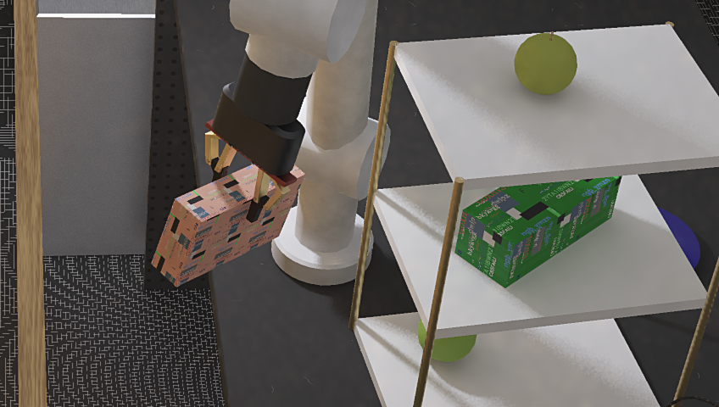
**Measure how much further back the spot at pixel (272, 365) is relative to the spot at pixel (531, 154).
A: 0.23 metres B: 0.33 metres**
B: 0.33 metres

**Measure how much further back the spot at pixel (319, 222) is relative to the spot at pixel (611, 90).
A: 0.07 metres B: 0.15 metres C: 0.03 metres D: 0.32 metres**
D: 0.32 metres

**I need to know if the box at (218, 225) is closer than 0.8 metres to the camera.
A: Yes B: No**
B: No

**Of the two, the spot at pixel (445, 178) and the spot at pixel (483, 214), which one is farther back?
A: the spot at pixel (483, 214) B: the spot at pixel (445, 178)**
B: the spot at pixel (445, 178)

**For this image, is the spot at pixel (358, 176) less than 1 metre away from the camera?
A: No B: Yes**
A: No

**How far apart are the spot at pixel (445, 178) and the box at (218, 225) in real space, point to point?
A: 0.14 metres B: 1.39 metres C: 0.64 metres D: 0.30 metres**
C: 0.64 metres

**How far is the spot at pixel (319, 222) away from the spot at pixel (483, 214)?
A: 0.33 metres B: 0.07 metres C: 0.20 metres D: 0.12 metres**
A: 0.33 metres

